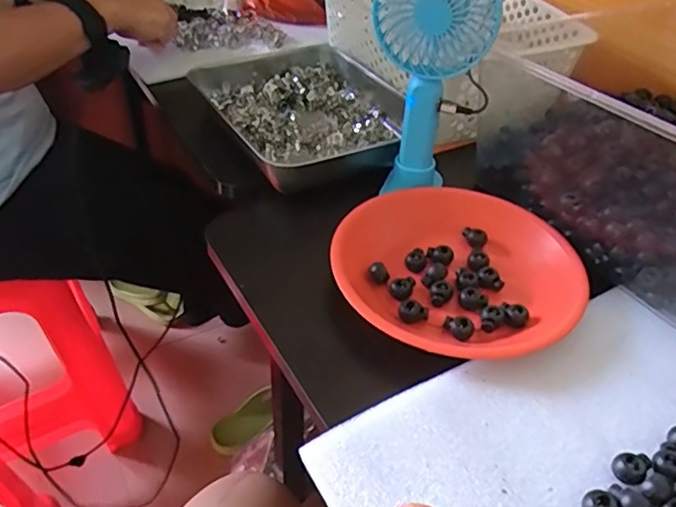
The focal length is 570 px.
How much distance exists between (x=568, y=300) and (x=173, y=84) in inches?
21.44

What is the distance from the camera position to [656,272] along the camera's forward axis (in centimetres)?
43.3

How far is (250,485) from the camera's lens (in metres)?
0.611

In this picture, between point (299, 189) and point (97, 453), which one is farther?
point (97, 453)

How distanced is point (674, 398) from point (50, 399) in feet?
3.187

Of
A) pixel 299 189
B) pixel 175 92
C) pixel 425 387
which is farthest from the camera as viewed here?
pixel 175 92

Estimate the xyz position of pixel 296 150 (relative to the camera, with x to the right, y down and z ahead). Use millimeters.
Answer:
(-44, -110, 616)

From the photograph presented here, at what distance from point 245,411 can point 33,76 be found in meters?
0.786

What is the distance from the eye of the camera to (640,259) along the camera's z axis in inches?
17.40

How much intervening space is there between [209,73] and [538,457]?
55.0cm

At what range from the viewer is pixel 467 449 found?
0.344 metres

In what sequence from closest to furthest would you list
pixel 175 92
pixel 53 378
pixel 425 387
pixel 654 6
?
pixel 425 387, pixel 654 6, pixel 175 92, pixel 53 378

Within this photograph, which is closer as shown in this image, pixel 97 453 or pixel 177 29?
pixel 177 29

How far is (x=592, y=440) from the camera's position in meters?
0.355

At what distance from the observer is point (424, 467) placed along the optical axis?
0.334m

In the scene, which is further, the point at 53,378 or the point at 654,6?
the point at 53,378

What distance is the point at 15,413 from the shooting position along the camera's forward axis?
3.207 ft

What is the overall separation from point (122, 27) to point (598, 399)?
624 millimetres

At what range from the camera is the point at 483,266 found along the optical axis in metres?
0.472

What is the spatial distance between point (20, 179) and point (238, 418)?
635 millimetres

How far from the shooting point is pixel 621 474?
331 mm

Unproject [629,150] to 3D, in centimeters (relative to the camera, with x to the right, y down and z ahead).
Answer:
(25.4, -9.0, 49.9)

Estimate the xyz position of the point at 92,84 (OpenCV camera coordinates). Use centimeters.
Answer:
(-29.0, -19.9, 67.7)
